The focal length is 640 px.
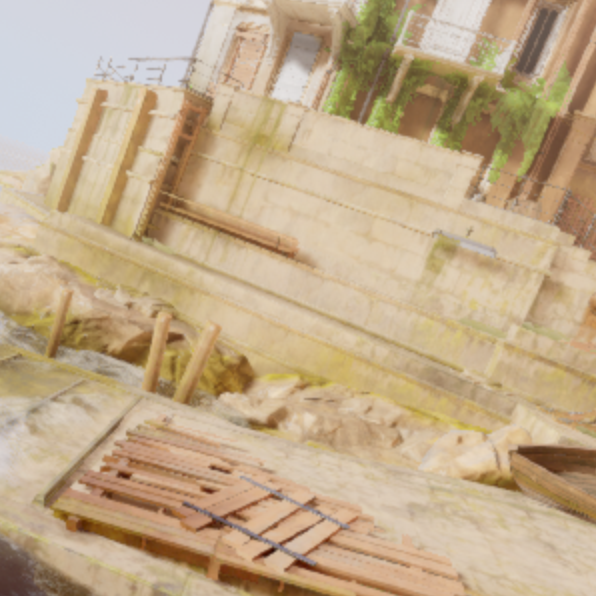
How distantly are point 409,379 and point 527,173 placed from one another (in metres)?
11.1

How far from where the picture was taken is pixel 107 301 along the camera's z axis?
17133 millimetres

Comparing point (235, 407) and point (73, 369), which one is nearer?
point (73, 369)

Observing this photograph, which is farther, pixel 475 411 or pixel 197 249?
pixel 197 249

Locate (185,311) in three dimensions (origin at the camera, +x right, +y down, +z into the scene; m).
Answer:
(-3.41, 0.38, 18.45)

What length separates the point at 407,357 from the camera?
692 inches

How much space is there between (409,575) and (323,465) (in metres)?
4.22

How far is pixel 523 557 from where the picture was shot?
10.9 meters

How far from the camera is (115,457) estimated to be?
1042cm

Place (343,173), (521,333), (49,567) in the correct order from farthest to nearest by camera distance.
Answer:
(343,173) → (521,333) → (49,567)

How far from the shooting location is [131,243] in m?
18.9

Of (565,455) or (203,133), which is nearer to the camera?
(565,455)

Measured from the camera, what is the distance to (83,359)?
16379 mm

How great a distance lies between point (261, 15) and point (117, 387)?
1773 centimetres

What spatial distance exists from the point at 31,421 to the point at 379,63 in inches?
743

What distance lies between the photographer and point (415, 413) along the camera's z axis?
16.9 meters

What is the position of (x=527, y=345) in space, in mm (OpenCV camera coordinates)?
(5682, 1220, 18400)

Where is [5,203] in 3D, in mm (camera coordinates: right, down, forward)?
(-12572, -4081, 25404)

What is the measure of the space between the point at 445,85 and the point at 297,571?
793 inches

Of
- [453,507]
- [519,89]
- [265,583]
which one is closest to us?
[265,583]

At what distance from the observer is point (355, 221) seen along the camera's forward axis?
1974cm

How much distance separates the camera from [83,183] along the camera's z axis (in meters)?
23.7

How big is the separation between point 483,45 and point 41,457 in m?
21.5
